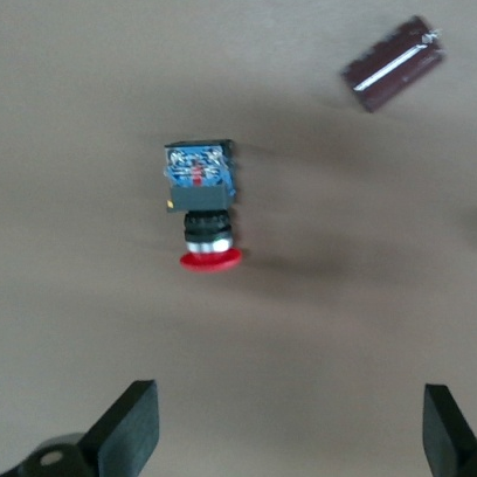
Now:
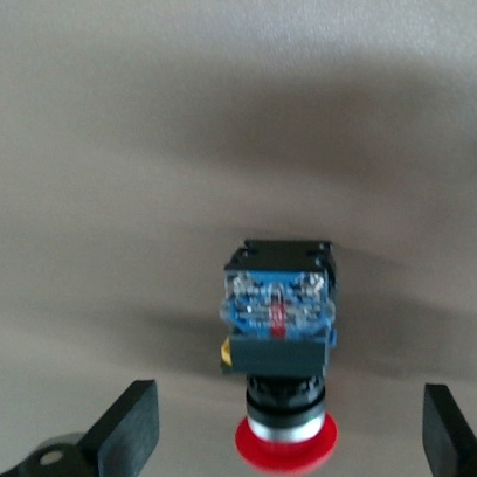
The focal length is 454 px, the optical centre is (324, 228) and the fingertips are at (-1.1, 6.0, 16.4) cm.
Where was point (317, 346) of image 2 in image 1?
[219, 188]
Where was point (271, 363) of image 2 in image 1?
[195, 200]
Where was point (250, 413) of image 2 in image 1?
[187, 239]
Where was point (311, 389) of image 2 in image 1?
[220, 221]
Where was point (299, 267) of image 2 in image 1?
[206, 144]
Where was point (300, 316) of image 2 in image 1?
[208, 171]
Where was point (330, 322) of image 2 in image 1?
[226, 176]
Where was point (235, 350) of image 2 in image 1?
[174, 195]
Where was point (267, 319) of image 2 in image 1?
[190, 174]
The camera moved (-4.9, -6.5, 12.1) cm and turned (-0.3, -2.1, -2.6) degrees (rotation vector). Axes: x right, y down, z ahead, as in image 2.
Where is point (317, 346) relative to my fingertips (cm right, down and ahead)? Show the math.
In image 1: (219, 188)
Lens distortion: small
Without the rotation = (219, 188) rotated by (0.3, 2.1, 2.6) degrees = (238, 182)
Disparity in y = 182 - 346 = -164 px
Pixels from centre = 182 - 228 = -46 px
Depth = (focal length * move down - pixels from centre * move ahead) / disparity = (454 * (-6.5) - (-46) * 12.1) / (-164) = (-2951 - (-556.6)) / (-164) = -2394.4 / (-164) = 14.6 cm
Right of the camera = (x - centre x) * depth / focal length = (317 - 324) * 14.6 / 454 = -0.2 cm
Down from the camera = (y - centre y) * depth / focal length = (346 - 228) * 14.6 / 454 = 3.8 cm
From the fingertips = (right, down, depth) - fingertips = (-0.2, 3.8, 14.6) - (-1.1, 6.0, 16.4) = (0.9, -2.2, -1.8) cm
Between the fingers? no
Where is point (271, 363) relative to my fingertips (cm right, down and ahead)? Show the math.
In image 1: (195, 200)
Lens distortion: small
Without the rotation = (195, 200) rotated by (0.3, 2.1, 2.6) degrees = (214, 192)
Disparity in y = 192 - 363 = -171 px
Pixels from centre = 192 - 228 = -36 px
Depth = (focal length * move down - pixels from centre * move ahead) / disparity = (454 * (-6.5) - (-36) * 12.1) / (-171) = (-2951 - (-435.6)) / (-171) = -2515.4 / (-171) = 14.7 cm
Right of the camera = (x - centre x) * depth / focal length = (271 - 324) * 14.7 / 454 = -1.7 cm
Down from the camera = (y - centre y) * depth / focal length = (363 - 228) * 14.7 / 454 = 4.4 cm
From the fingertips = (right, down, depth) - fingertips = (-1.7, 4.4, 14.7) - (-1.1, 6.0, 16.4) = (-0.6, -1.6, -1.7) cm
Between the fingers? maybe
